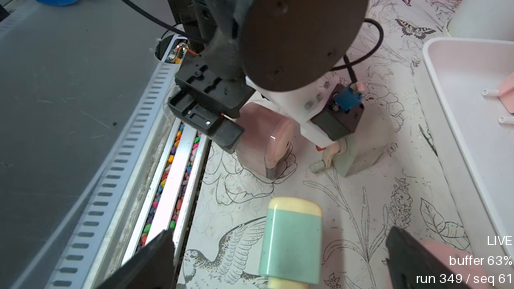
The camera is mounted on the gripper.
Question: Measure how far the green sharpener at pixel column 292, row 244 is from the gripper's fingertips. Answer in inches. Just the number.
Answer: 4.4

